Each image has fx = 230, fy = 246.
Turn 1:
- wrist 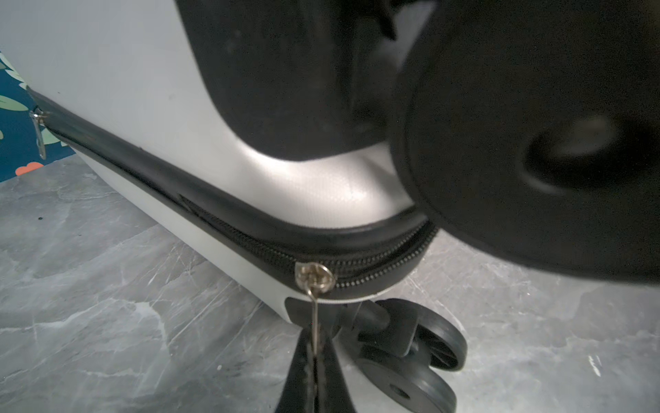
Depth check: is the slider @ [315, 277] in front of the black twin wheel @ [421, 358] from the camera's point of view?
Yep.
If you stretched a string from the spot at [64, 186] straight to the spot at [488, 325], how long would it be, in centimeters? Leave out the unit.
51.2
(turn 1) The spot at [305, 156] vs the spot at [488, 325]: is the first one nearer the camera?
Yep.
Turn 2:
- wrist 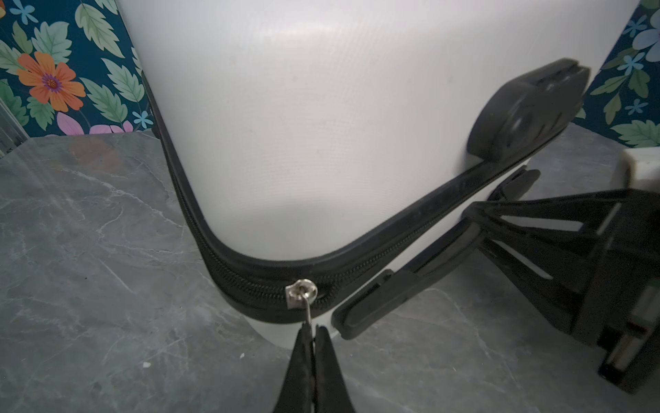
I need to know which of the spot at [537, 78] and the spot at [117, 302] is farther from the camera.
spot at [117, 302]
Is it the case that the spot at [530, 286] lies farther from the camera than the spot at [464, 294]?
Nope.
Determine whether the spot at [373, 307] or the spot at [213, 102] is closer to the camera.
spot at [213, 102]
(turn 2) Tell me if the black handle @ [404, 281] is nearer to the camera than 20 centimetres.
Yep.
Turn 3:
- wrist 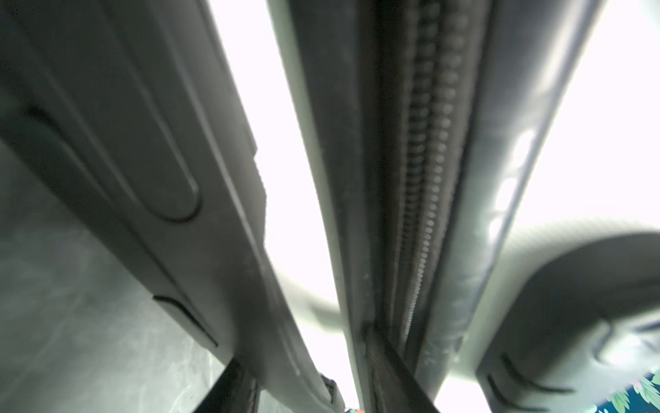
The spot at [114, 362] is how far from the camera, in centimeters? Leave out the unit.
8.9
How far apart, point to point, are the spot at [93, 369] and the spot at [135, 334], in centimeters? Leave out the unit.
1.6
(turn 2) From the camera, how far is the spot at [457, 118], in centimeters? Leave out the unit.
9.3
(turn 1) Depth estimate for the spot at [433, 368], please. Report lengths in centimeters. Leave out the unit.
16.9
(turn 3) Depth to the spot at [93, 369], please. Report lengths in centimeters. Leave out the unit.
8.3
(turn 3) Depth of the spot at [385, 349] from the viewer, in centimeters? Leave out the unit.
7.6
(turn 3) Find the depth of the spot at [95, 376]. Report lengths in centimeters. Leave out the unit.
8.3
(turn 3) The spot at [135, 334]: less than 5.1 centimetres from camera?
Nope.
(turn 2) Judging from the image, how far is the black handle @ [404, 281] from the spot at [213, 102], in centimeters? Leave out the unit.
12.8
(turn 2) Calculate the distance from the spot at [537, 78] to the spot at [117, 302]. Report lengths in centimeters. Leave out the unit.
32.1
